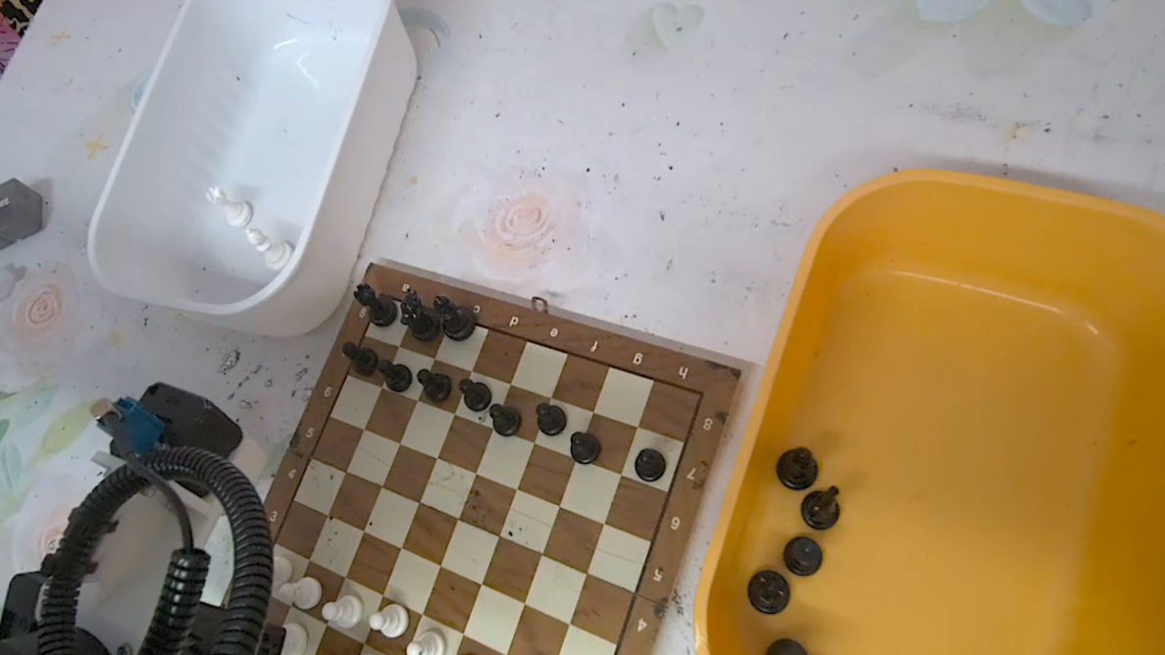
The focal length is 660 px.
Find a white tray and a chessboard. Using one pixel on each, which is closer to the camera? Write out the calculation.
White tray: pixel (281, 81), depth ≈ 49.5 cm
Chessboard: pixel (524, 551), depth ≈ 34.7 cm
Depths: 34.7 < 49.5
Closer to the camera: chessboard
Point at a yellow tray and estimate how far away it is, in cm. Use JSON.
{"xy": [1007, 363], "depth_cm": 32.3}
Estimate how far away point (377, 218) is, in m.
0.446
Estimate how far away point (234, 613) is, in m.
0.161
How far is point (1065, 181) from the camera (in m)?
0.343
